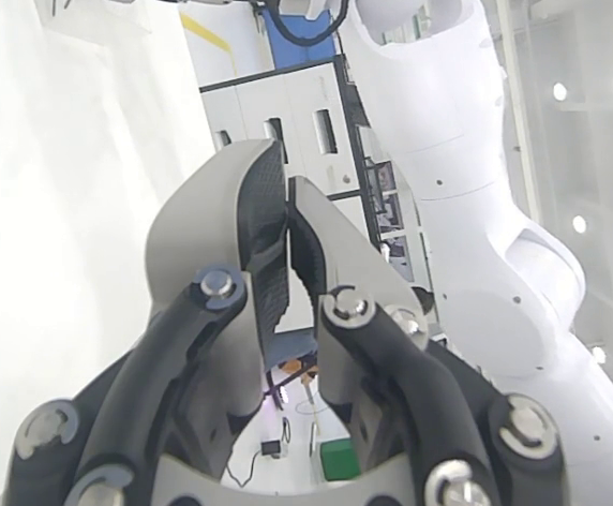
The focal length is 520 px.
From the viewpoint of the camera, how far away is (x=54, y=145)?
1.001 feet

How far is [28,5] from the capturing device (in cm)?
29.4

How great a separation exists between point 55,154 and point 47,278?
0.08 metres

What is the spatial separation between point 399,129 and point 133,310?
0.25 meters

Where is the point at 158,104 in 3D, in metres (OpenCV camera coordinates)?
(-0.160, -0.160, 0.495)

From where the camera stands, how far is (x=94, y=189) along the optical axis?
348mm

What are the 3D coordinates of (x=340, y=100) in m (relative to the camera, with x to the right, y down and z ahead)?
(0.089, -0.399, 1.219)

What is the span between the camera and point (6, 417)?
0.789 feet

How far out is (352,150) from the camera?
1267 millimetres

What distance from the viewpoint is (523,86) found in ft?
15.60

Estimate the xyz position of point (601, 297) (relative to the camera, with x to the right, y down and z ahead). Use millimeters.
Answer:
(2691, 368, 4652)

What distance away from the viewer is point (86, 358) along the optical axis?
1.025ft

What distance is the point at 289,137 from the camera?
1.25m

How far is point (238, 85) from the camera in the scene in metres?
1.19
